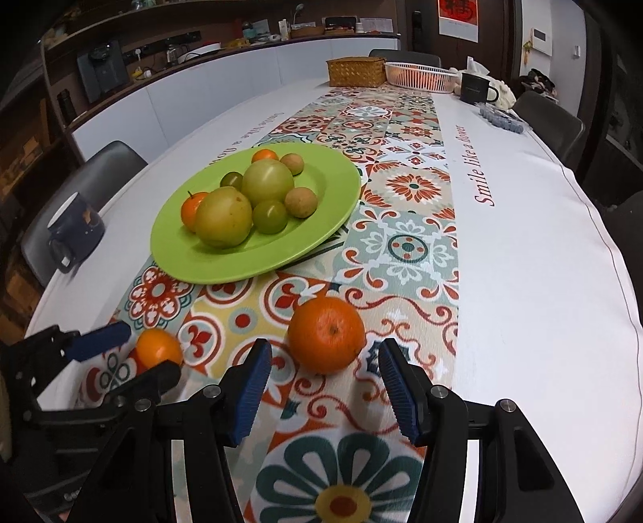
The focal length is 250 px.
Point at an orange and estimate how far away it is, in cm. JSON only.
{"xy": [326, 334], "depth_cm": 11.7}
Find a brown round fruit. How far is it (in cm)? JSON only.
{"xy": [300, 202], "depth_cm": 19.1}
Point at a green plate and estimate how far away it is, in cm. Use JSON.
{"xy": [331, 175], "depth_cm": 23.1}
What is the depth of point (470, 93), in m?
0.461
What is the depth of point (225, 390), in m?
0.078
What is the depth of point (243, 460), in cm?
10.7
